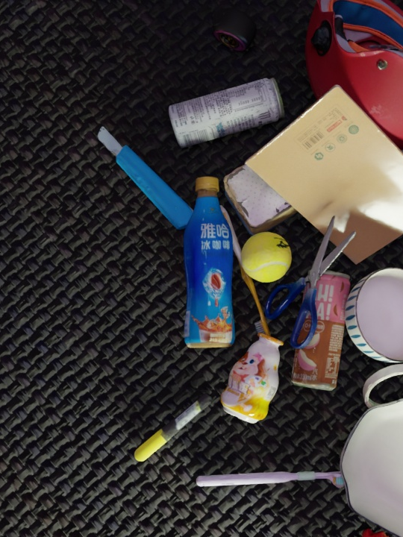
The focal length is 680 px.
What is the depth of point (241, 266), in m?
0.895
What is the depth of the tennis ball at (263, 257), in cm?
87.8
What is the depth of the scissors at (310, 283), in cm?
85.3
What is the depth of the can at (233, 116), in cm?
90.7
